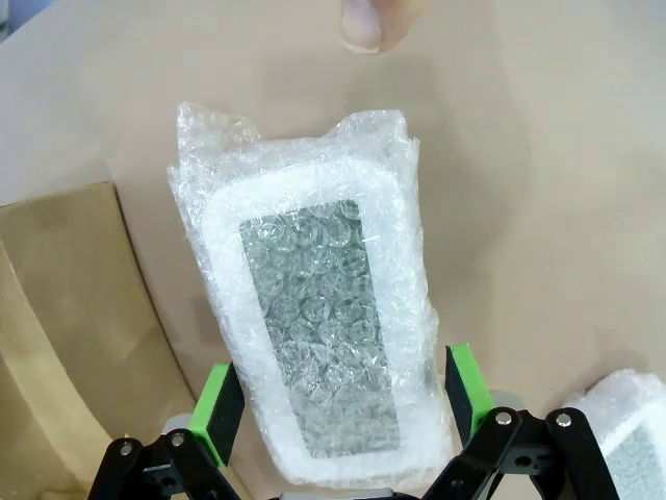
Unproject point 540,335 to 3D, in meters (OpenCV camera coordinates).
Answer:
(0.117, 0.046, 0.191)

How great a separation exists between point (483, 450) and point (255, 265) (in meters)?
0.090

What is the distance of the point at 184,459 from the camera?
0.281ft

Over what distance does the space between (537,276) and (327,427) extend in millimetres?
131

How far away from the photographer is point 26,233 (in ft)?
0.352

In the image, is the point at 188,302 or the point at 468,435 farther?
the point at 188,302

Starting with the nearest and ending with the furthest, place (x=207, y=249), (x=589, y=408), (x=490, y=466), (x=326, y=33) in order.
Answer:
(x=490, y=466)
(x=207, y=249)
(x=326, y=33)
(x=589, y=408)

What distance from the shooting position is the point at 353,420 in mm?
144

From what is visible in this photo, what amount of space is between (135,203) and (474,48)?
0.613 feet

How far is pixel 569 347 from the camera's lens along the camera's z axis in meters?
0.193

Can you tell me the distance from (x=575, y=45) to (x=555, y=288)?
0.133 metres

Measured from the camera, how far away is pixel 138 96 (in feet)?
0.537

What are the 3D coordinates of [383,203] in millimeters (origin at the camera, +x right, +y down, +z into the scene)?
(15, -17, 120)

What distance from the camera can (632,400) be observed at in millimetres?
156

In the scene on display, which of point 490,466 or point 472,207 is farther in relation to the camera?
point 472,207

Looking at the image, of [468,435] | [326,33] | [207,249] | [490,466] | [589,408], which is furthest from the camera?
[589,408]

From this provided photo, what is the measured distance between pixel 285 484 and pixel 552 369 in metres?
0.192

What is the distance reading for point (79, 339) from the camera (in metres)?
0.126

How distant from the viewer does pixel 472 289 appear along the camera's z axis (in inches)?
7.27

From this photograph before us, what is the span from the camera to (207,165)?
11.8cm

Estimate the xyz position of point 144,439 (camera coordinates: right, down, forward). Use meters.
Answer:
(-0.090, 0.086, 0.147)

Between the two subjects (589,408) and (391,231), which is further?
(589,408)

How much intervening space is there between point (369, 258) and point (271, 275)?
0.110 ft
